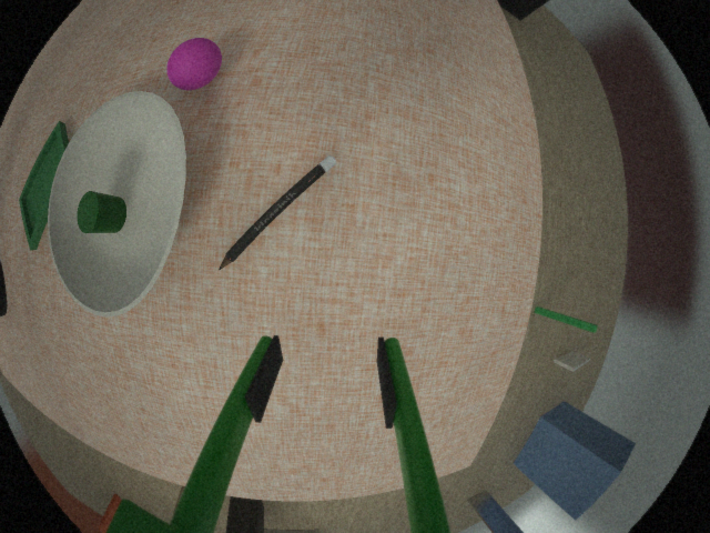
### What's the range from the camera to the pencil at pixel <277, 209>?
Roughly 13.1 cm.

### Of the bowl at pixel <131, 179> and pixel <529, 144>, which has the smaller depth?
The bowl at pixel <131, 179>.

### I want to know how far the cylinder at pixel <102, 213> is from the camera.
Roughly 8.2 cm.

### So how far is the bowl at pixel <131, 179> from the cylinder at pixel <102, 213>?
Roughly 3.7 cm.

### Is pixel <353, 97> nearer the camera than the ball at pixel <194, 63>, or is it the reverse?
The ball at pixel <194, 63>.

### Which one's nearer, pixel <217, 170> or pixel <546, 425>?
Pixel <217, 170>.

